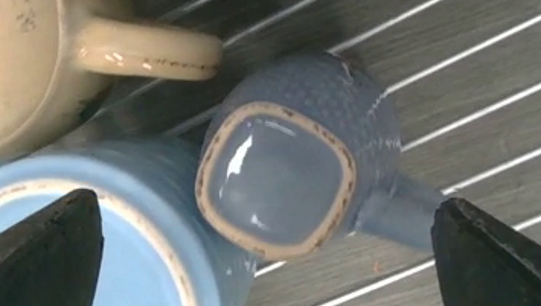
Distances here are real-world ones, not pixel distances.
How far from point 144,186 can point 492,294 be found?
123 millimetres

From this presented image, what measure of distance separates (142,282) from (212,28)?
15.2 cm

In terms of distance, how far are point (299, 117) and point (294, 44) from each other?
0.445 ft

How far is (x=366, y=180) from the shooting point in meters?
0.188

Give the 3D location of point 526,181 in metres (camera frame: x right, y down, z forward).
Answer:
(0.116, 0.013, 0.296)

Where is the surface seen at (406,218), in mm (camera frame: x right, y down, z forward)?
(42, 20, 202)

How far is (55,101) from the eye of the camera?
0.220 m

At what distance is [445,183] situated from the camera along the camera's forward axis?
0.304 m

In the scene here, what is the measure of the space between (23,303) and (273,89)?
0.334ft

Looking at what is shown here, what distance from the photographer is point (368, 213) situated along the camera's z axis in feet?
0.639

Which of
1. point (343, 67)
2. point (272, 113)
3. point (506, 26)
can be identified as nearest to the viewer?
point (272, 113)

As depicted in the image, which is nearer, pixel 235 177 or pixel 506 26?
pixel 235 177

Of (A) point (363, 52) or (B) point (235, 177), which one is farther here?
(A) point (363, 52)

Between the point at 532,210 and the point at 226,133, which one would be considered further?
the point at 532,210

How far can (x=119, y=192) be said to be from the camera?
0.201m

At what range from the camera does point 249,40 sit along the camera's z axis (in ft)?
1.029

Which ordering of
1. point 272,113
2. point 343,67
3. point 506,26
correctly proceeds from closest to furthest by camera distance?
point 272,113
point 343,67
point 506,26

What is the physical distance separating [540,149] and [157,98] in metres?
0.182

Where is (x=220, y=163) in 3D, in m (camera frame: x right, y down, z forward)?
(-0.014, 0.003, 0.188)

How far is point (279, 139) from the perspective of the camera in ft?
0.597

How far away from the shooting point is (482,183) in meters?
0.301

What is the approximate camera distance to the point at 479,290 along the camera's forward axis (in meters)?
0.114

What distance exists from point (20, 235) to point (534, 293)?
82mm
